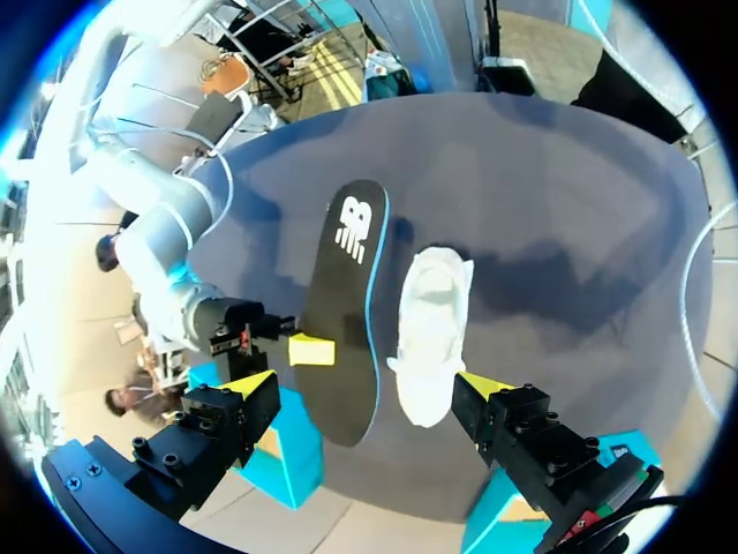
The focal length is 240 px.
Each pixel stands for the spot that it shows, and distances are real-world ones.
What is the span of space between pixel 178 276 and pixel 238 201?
36.6 cm

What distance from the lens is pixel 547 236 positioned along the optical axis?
0.992 feet

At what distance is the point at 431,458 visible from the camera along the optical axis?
389 millimetres

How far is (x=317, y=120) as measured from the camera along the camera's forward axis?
458 millimetres

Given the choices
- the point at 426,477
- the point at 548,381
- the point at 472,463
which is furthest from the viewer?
the point at 426,477

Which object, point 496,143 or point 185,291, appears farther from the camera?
point 496,143

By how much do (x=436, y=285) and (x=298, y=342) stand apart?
184mm

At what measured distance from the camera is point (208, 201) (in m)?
0.293

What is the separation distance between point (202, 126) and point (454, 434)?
1747 millimetres

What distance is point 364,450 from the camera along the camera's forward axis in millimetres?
450

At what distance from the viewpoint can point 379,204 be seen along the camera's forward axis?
204 mm

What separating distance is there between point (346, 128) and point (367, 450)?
2.259ft

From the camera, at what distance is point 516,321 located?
0.330m

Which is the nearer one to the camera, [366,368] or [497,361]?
[366,368]

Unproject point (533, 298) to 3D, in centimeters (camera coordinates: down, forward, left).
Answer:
(2.4, 31.7, -26.0)

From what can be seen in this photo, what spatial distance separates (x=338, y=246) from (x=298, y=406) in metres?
0.396

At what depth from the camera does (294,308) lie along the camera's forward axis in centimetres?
49.7

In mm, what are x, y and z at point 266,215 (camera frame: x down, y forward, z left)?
(-157, 521, 233)

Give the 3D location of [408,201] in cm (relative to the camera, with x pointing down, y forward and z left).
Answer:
(-13.7, 39.1, -7.0)

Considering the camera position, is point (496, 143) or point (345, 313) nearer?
point (345, 313)

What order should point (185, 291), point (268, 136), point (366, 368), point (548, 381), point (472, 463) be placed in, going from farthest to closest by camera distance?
point (268, 136) > point (472, 463) > point (548, 381) > point (185, 291) > point (366, 368)

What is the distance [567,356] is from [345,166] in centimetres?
53.1

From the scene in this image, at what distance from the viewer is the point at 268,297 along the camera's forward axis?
0.528 m
